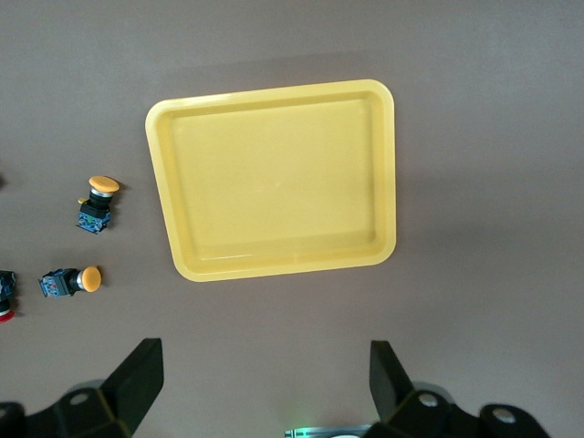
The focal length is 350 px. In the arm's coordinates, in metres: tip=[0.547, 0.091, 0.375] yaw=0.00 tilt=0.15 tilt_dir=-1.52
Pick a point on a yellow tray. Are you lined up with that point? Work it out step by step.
Yellow tray: pixel (276, 178)
Spot straight below the gripper: (282, 194)
Offset right in the image ≈ -0.008 m
Offset up in the image ≈ 0.024 m
Image right, in the arm's axes = (cos(yaw), sin(yaw)) = (cos(0.00), sin(0.00)) = (1.000, 0.000)
Image up, in the arm's axes = (-sin(yaw), cos(yaw)) = (0.000, 1.000)
Move = offset right × image right + offset up × image up = -0.008 × (1.000, 0.000) + 0.024 × (0.000, 1.000) = (-0.008, 0.024) m
Target = tip + move = (0.547, 0.091) + (-0.008, 0.024) = (0.539, 0.115) m
Distance to move = √((-0.008)² + 0.024²) = 0.025 m
Lined up (within 0.02 m)? 0.025 ≥ 0.02, so no
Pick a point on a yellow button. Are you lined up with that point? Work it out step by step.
Yellow button: pixel (104, 184)
Spot straight below the gripper: (282, 194)
Offset right in the image ≈ -0.250 m
Offset up in the image ≈ 0.022 m
Image right, in the arm's axes = (cos(yaw), sin(yaw)) = (cos(0.00), sin(0.00)) = (1.000, 0.000)
Image up, in the arm's axes = (-sin(yaw), cos(yaw)) = (0.000, 1.000)
Move = offset right × image right + offset up × image up = -0.250 × (1.000, 0.000) + 0.022 × (0.000, 1.000) = (-0.250, 0.022) m
Target = tip + move = (0.547, 0.091) + (-0.250, 0.022) = (0.297, 0.113) m
Distance to move = √((-0.250)² + 0.022²) = 0.251 m
Lined up (within 0.02 m)? 0.251 ≥ 0.02, so no
